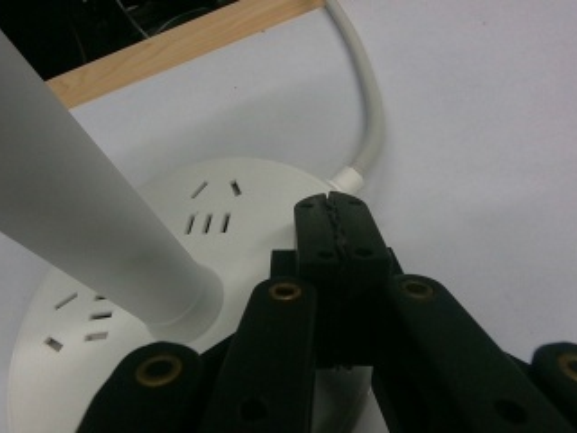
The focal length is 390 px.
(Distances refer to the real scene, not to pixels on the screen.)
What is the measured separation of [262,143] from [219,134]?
0.027m

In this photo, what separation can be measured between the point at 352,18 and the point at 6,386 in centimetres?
24.8

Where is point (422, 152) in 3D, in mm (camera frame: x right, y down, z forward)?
(56, -27, 162)

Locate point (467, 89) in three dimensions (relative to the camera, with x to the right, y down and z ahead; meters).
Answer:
(0.081, -0.057, 0.176)

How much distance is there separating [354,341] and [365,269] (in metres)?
0.016

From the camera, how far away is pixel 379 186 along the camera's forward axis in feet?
0.516

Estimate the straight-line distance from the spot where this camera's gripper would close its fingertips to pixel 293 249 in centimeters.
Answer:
1.5

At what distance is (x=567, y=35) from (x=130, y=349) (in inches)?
8.73

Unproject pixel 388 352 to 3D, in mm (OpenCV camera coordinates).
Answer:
(18, 25, 70)

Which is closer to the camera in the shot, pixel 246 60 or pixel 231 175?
pixel 231 175

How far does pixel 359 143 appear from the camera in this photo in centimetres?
17.2

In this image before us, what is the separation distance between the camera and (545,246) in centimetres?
12.7

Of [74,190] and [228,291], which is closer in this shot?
[74,190]

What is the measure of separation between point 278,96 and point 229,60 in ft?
0.177

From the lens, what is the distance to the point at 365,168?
162 mm

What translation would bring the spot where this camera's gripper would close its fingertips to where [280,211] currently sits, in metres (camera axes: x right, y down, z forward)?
(-0.013, -0.009, 0.012)

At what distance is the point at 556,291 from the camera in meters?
0.119

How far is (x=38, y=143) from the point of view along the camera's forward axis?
61mm

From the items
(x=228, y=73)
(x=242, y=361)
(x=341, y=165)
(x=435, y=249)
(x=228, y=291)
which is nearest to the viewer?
(x=242, y=361)

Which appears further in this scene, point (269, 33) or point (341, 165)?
point (269, 33)

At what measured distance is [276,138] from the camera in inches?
7.41

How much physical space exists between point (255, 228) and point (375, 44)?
0.143 m

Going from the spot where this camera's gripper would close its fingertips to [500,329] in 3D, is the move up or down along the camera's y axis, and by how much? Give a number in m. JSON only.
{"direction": "down", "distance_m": 0.026}

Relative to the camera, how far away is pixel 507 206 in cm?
13.9

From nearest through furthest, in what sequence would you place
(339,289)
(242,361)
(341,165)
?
(242,361)
(339,289)
(341,165)

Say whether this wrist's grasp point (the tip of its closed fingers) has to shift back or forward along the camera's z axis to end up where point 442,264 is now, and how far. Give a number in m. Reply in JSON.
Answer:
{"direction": "forward", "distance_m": 0.019}

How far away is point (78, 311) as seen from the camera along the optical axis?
0.123 meters
